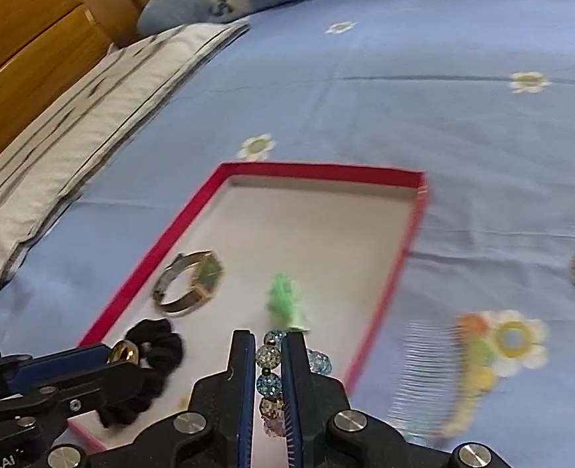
### Where along the depth axis is the point at (334,257), counting from the camera?
A) 64 millimeters
B) 109 millimeters
C) 185 millimeters
D) 314 millimeters
D)

### the point at (376,379) vs the point at (178,171), which is further away
A) the point at (178,171)
B) the point at (376,379)
A)

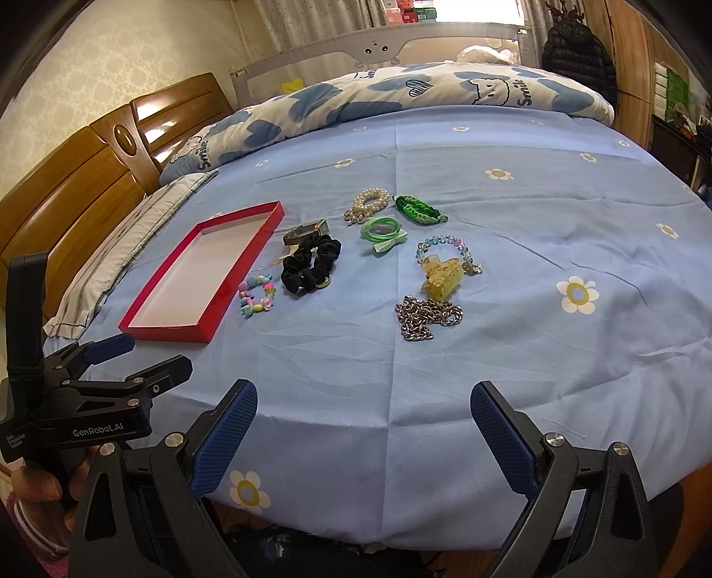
### Where along the depth axis is the point at (288,440), counting from the camera?
A) 354 millimeters
B) 183 millimeters
C) 95 millimeters
B)

### the point at (407,233) vs the point at (310,510), which is further away
A) the point at (310,510)
B) the point at (407,233)
B)

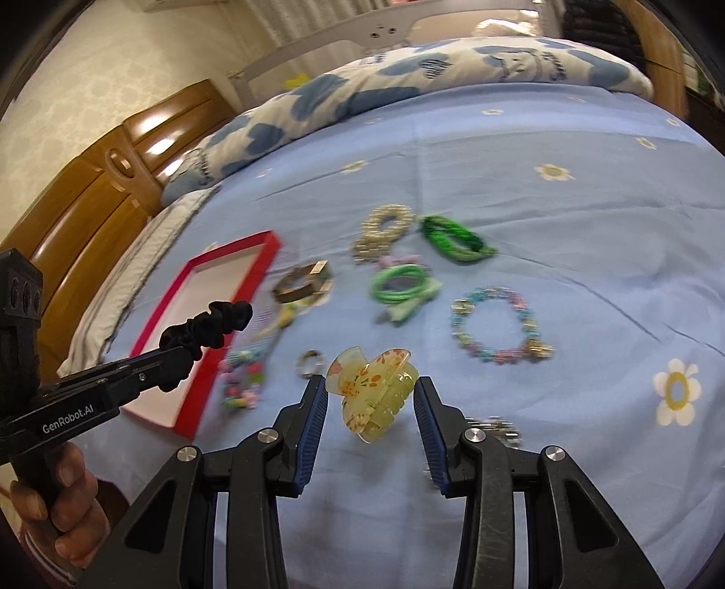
### Where along the depth axis is the point at (453,469), counting from the camera?
A) 69 millimeters
B) 38 millimeters
A)

### the point at (302,327) vs the point at (580,393), which is further away
A) the point at (302,327)
B) the point at (580,393)
A)

